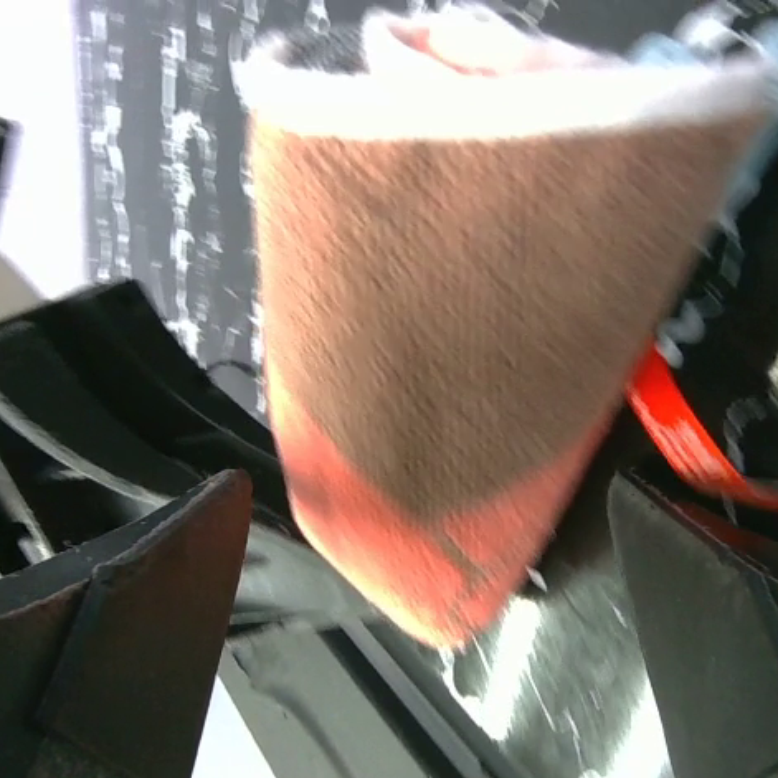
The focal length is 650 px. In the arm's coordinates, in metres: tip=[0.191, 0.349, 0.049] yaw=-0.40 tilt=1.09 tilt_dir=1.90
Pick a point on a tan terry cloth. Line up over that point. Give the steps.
Tan terry cloth: at (479, 240)
Spot straight below the gripper: (428, 487)
Error right in the picture ≈ 0.046 m
Error up in the picture ≈ 0.051 m
Picture right, in the arm's axes = (cos(yaw), sin(yaw)) = (cos(-0.40), sin(-0.40)) = (0.921, -0.389)
Picture up, in the arm's axes = (-sin(yaw), cos(yaw)) = (0.389, 0.921)
Move = error right × picture right + error up × picture up = 0.046 × (0.921, -0.389) + 0.051 × (0.389, 0.921) = (0.062, 0.029) m
Goal = tip + move = (0.191, 0.349) + (0.062, 0.029) = (0.253, 0.378) m
Distance to move = √(0.062² + 0.029²) = 0.068 m
Lined up to begin with (within 0.02 m)? 0.068 ≥ 0.02, so no
